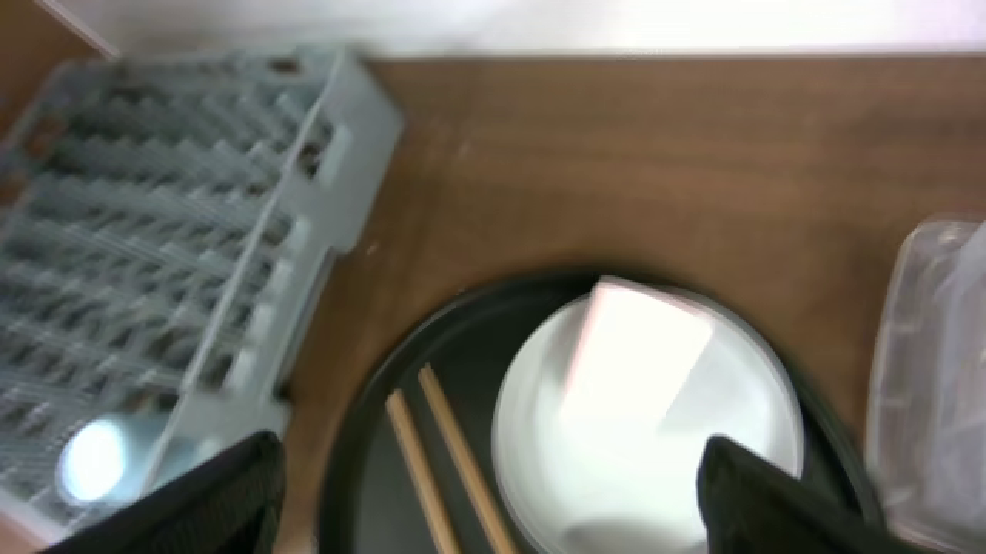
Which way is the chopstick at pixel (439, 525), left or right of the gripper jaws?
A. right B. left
B
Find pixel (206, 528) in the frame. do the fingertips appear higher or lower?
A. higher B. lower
A
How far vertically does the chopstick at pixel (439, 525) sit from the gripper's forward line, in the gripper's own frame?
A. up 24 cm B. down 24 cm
B
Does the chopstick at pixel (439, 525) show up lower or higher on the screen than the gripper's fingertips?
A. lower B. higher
A
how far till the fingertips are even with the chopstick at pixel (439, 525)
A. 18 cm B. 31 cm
A
